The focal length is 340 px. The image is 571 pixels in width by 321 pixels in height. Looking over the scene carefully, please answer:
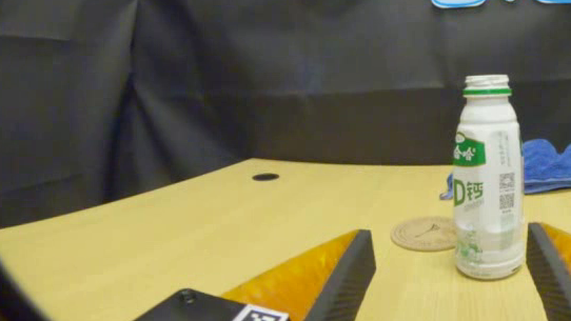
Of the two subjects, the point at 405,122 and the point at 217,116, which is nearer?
the point at 405,122

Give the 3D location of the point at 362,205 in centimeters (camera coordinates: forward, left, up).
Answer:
(52.3, -11.7, -8.2)

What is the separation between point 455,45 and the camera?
0.56 m

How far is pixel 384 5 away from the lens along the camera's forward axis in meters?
0.61

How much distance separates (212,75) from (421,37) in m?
0.53

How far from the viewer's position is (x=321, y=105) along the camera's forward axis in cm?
74.0

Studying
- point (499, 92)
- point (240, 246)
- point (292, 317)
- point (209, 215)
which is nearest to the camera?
point (292, 317)

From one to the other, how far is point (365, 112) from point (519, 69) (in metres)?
0.34

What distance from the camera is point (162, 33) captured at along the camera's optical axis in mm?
866

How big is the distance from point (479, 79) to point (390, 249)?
24.7cm

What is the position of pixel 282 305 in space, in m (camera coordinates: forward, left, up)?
(0.107, 0.007, -0.056)

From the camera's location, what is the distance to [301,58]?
0.73m

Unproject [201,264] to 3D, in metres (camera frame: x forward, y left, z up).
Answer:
(0.389, 0.114, -0.143)

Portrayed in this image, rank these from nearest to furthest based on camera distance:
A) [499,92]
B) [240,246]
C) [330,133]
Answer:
[499,92]
[240,246]
[330,133]

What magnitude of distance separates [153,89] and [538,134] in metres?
0.97

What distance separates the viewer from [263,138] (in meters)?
0.85

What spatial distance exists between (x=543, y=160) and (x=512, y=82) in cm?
20.6

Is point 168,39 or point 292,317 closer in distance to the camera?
point 292,317

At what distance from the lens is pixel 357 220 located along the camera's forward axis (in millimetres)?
471

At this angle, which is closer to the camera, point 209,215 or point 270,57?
point 209,215

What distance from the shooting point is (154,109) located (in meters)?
0.91

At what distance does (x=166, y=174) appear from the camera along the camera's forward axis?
0.96 m

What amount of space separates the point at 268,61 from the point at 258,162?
0.29 meters
